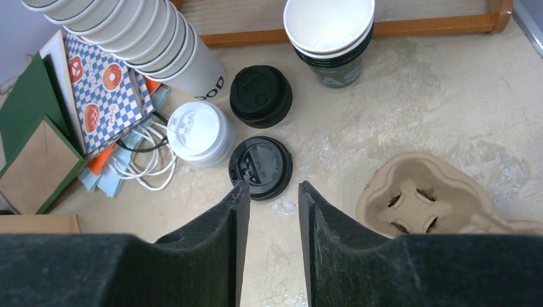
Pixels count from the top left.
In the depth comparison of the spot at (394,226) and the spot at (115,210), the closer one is the spot at (394,226).
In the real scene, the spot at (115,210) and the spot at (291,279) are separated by 31.8 cm, point to point.
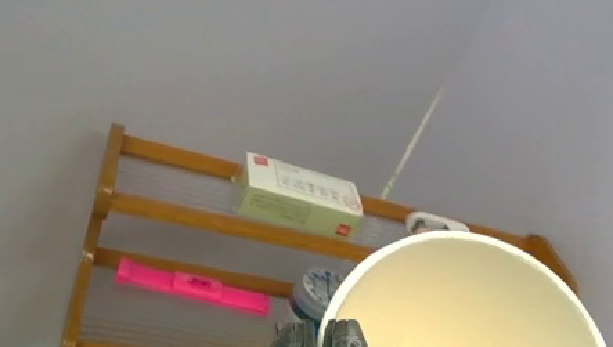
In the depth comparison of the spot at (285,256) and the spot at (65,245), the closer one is the spot at (65,245).
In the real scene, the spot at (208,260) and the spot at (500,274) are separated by 55.3 cm, point to point.
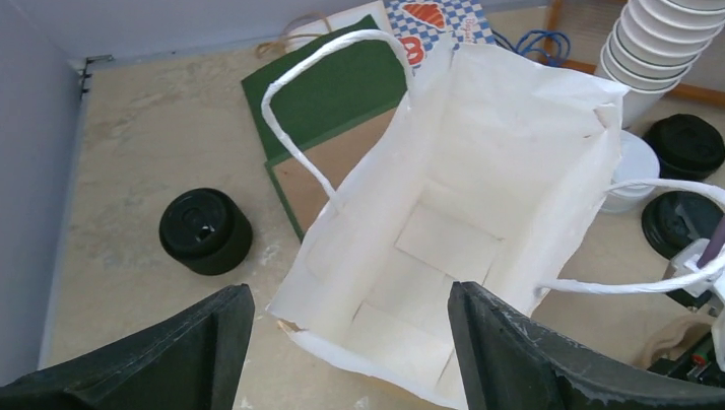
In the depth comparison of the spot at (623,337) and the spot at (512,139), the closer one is the spot at (512,139).
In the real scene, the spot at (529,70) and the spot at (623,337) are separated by 33.5 cm, point to point.
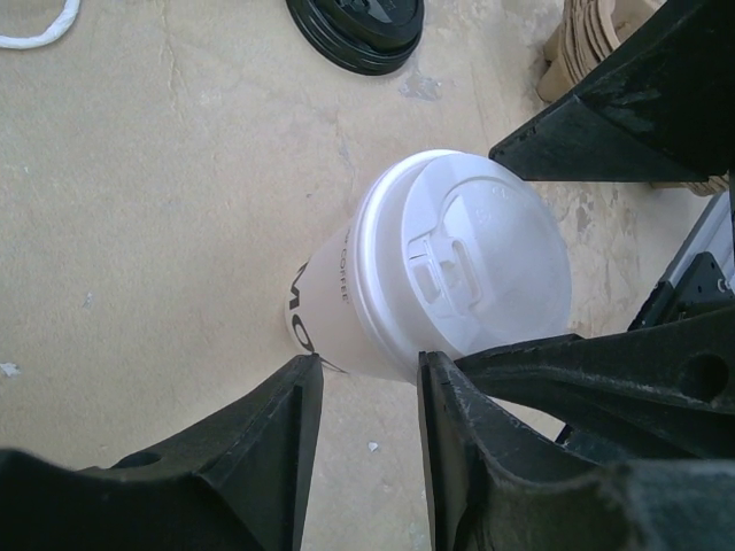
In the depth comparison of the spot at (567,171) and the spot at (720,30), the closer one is the spot at (720,30).
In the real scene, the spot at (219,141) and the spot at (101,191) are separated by 6.1 cm, point to point.
